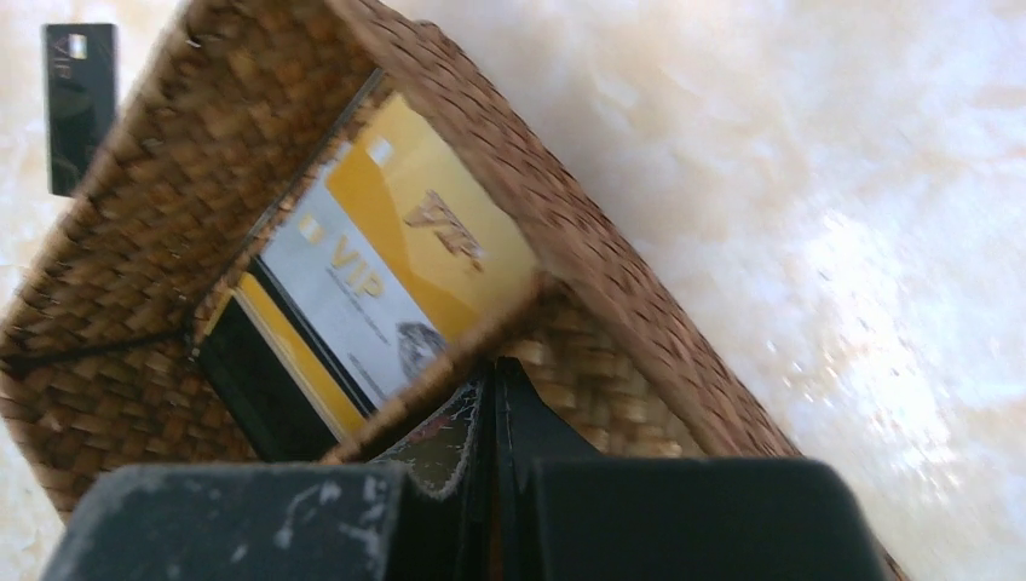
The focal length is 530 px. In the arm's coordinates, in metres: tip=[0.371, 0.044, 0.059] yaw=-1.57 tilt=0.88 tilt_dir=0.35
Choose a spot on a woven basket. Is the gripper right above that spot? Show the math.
Woven basket: at (265, 63)
Going straight down, the gripper lands at: (536, 348)
Error right in the picture ≈ -0.067 m
Error up in the picture ≈ 0.086 m
Picture right, in the arm's axes = (cos(yaw), sin(yaw)) = (cos(-1.57), sin(-1.57)) = (0.001, -1.000)
Picture up, in the arm's axes = (-sin(yaw), cos(yaw)) = (1.000, 0.001)
Move = error right * picture right + error up * picture up = -0.067 * (0.001, -1.000) + 0.086 * (1.000, 0.001) = (0.086, 0.067) m
New position = tip + move = (0.371, 0.044) + (0.086, 0.067) = (0.457, 0.111) m
Length of the move = sqrt(0.086^2 + 0.067^2) = 0.109 m
Lined up (within 0.02 m)? 0.109 >= 0.02, so no
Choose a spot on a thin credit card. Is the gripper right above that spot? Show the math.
Thin credit card: at (80, 51)
Going straight down, the gripper lands at: (536, 348)
Error right in the picture ≈ -0.240 m
Error up in the picture ≈ 0.131 m
Picture right, in the arm's axes = (cos(yaw), sin(yaw)) = (cos(-1.57), sin(-1.57)) = (0.001, -1.000)
Picture up, in the arm's axes = (-sin(yaw), cos(yaw)) = (1.000, 0.001)
Move = error right * picture right + error up * picture up = -0.240 * (0.001, -1.000) + 0.131 * (1.000, 0.001) = (0.131, 0.240) m
New position = tip + move = (0.371, 0.044) + (0.131, 0.240) = (0.502, 0.284) m
Length of the move = sqrt(0.131^2 + 0.240^2) = 0.273 m
Lined up (within 0.02 m)? 0.273 >= 0.02, so no
